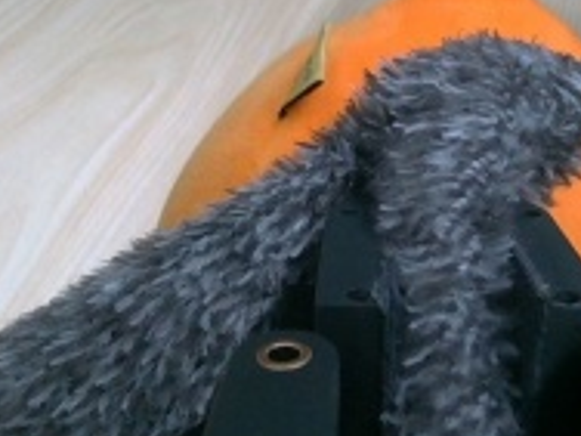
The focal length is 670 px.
Give me the range from the camera to the point at (245, 403). Reply in plain English. 6.4 centimeters.
how far away is the point at (245, 403) from the point at (1, 193)
Reply in plain English. roughly 19.0 centimeters
Depth of the point at (44, 38) from the viewer? Reply in plain English. Somewhere near 27.5 centimeters.
Checking: how far is the point at (378, 183) from the point at (329, 357)? Reply in plain English. I get 2.9 centimeters.
Estimate the camera's range to the point at (329, 357). Reply in plain English. The depth is 7.0 centimeters.
Estimate depth: the point at (1, 193). Reply in plain English. Roughly 23.0 centimeters from the viewpoint.
Quick sanity check: the point at (520, 63) more than 17 centimeters out from the camera? Yes or no? No.
How far back from the lens is the point at (10, 75)? Reply in plain English. It's roughly 26.2 centimeters from the lens.
